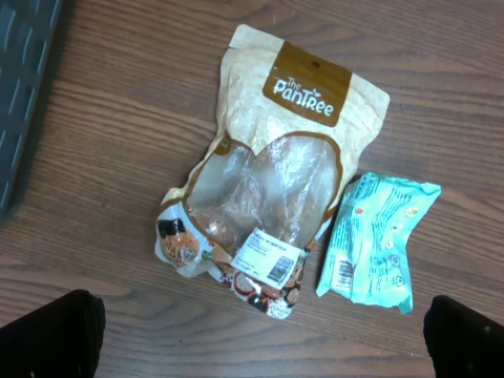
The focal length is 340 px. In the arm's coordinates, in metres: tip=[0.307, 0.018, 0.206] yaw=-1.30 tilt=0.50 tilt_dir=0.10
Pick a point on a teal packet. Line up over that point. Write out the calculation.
Teal packet: pixel (387, 203)
Where the gripper would land: (239, 239)
Offset right in the picture ≈ 0.124 m
Offset up in the picture ≈ 0.031 m
Picture right, in the arm's axes = (cos(yaw), sin(yaw)) = (cos(-1.30), sin(-1.30)) = (0.267, -0.964)
Picture up, in the arm's axes = (-sin(yaw), cos(yaw)) = (0.964, 0.267)
Move = offset right × picture right + offset up × picture up = 0.124 × (0.267, -0.964) + 0.031 × (0.964, 0.267) = (0.063, -0.111) m
New position = tip + move = (0.307, 0.018) + (0.063, -0.111) = (0.370, -0.093) m
Length of the move = √(0.063² + (-0.111)²) = 0.128 m
Already lined up (within 0.02 m)? 0.128 ≥ 0.02, so no
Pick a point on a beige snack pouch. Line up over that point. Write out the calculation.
Beige snack pouch: pixel (243, 222)
Where the gripper would land: (239, 239)
Offset right in the picture ≈ 0.003 m
Offset up in the picture ≈ 0.014 m
Picture right, in the arm's axes = (cos(yaw), sin(yaw)) = (cos(-1.30), sin(-1.30)) = (0.267, -0.964)
Picture up, in the arm's axes = (-sin(yaw), cos(yaw)) = (0.964, 0.267)
Move = offset right × picture right + offset up × picture up = 0.003 × (0.267, -0.964) + 0.014 × (0.964, 0.267) = (0.014, 0.001) m
New position = tip + move = (0.307, 0.018) + (0.014, 0.001) = (0.321, 0.019) m
Length of the move = √(0.014² + 0.001²) = 0.014 m
Already lined up (within 0.02 m)? 0.014 < 0.02, so yes
